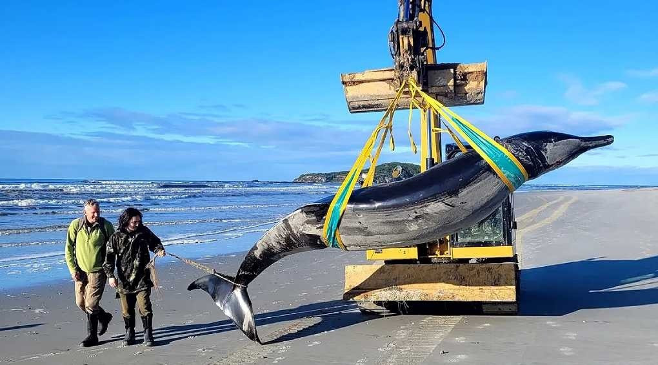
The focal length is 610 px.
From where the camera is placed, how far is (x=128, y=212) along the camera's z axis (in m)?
6.83

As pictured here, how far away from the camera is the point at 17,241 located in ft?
54.5

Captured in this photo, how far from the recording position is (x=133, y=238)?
6.83 meters

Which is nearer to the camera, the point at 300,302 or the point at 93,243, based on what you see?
the point at 93,243

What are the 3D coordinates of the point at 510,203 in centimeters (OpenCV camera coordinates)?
(240, 27, 804)

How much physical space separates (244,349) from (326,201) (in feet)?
6.27

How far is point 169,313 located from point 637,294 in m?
6.81

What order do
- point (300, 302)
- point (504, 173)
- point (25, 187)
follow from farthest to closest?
point (25, 187) > point (300, 302) > point (504, 173)

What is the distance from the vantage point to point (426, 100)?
6.13 meters

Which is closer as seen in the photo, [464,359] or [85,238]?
[464,359]

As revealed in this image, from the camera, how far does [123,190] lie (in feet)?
164

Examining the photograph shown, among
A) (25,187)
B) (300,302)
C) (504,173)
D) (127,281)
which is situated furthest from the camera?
(25,187)

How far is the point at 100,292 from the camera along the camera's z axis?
7.04 meters

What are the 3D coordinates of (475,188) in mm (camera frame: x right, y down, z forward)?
(1331, 53, 5543)

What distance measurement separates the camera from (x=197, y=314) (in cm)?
854

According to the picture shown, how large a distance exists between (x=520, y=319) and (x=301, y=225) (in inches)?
130

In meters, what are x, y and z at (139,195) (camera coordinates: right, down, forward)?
(-13.61, 0.92, 43.59)

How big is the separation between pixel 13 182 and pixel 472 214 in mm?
78513

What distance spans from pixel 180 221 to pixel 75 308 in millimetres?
14709

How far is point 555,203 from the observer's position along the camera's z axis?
33219 millimetres

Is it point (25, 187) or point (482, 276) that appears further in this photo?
point (25, 187)

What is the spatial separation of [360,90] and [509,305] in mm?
3250

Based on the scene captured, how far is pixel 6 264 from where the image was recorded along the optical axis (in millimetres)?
12750
